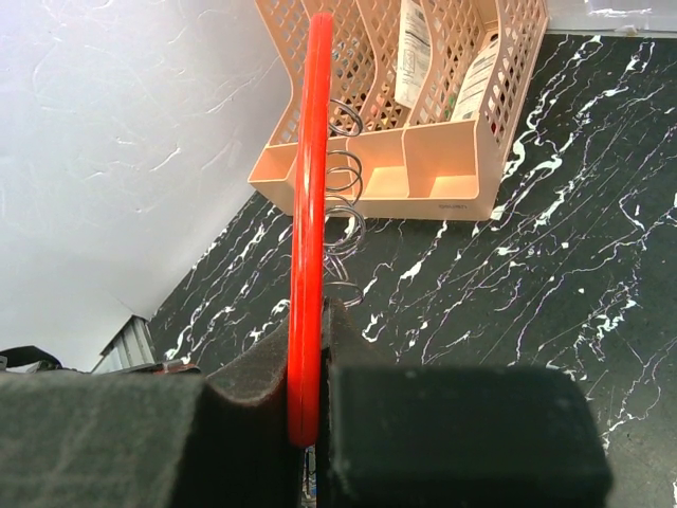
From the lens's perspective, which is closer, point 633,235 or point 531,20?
point 633,235

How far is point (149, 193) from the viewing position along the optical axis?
0.677m

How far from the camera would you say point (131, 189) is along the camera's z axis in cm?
66.0

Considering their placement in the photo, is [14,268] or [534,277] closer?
[534,277]

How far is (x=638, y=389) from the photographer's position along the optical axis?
11.96 inches

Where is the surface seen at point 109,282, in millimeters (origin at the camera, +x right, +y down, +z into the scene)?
(-391, 41, 703)

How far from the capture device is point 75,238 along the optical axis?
0.645 metres

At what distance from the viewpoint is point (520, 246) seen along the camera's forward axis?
412mm

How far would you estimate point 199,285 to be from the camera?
2.302 feet

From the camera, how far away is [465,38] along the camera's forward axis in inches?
22.05

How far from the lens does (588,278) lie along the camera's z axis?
0.361m

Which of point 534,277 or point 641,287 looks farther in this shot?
point 534,277

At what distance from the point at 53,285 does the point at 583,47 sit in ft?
2.693

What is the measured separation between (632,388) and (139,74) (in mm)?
689

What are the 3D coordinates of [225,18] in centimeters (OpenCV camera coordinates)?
(-17.3, -36.5, 62.9)

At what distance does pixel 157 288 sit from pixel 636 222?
715 mm

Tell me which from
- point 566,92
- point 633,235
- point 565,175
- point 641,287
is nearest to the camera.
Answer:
point 641,287

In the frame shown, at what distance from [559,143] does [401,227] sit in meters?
0.194

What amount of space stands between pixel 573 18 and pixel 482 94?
0.719 feet

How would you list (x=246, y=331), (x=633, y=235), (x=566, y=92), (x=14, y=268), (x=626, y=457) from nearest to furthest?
(x=626, y=457) → (x=633, y=235) → (x=566, y=92) → (x=246, y=331) → (x=14, y=268)

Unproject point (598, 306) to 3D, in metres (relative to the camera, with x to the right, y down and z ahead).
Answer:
(0.218, 0.041, 0.347)

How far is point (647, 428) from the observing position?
11.44 inches

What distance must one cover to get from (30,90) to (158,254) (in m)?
0.299
